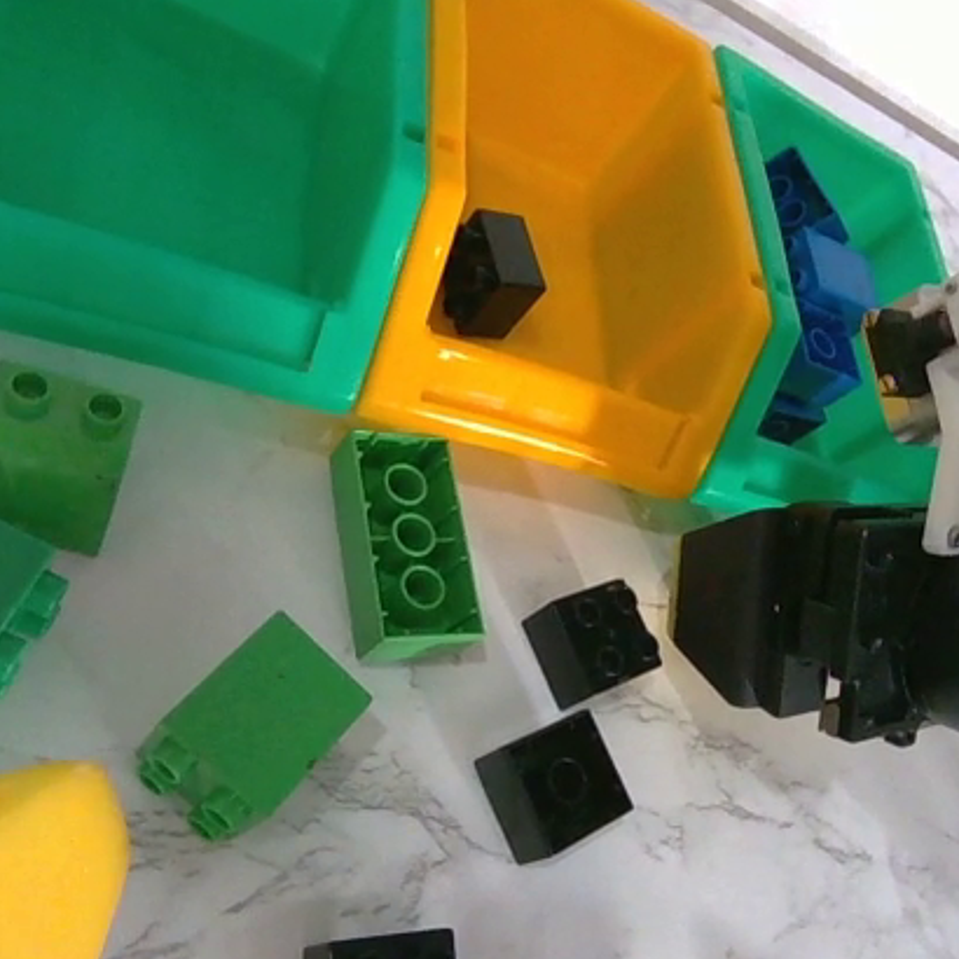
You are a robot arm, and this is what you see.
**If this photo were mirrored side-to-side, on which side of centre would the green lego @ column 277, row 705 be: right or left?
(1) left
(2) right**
2

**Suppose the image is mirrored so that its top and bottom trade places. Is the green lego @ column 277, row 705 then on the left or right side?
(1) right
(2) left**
2

